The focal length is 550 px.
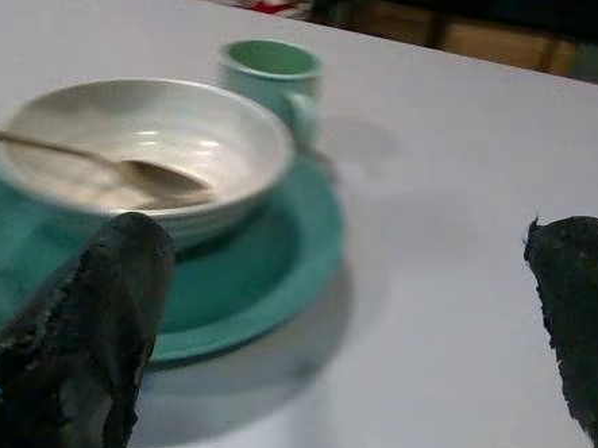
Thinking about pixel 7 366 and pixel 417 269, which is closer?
pixel 7 366

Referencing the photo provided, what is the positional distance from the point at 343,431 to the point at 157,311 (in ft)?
0.589

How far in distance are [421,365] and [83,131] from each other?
0.235 m

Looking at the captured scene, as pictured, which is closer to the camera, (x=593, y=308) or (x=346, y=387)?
(x=593, y=308)

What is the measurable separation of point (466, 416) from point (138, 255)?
223 millimetres

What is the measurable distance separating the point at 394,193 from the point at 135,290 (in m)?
0.339

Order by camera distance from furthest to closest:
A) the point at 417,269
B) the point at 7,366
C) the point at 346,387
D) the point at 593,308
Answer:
the point at 417,269
the point at 346,387
the point at 593,308
the point at 7,366

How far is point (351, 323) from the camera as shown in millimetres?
298

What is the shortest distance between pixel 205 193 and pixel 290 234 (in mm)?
58

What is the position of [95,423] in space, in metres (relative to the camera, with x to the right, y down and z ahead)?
(-0.025, 0.025, 0.070)

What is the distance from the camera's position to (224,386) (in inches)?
10.07

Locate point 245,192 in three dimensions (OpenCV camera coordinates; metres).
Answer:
(-0.026, -0.015, 0.266)

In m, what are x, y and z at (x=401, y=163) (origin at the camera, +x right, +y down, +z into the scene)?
(0.084, -0.049, 0.445)

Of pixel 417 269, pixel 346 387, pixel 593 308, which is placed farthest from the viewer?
pixel 417 269

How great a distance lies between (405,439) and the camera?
0.249 m

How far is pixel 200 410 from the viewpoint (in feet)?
0.803

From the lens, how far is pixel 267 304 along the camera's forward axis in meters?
0.272

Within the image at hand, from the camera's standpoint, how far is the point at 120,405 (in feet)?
0.249

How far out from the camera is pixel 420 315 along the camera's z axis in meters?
0.311

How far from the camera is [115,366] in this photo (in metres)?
0.075

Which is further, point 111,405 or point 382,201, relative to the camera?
point 382,201

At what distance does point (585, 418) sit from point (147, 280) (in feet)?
0.233

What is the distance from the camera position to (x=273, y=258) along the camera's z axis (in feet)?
1.007
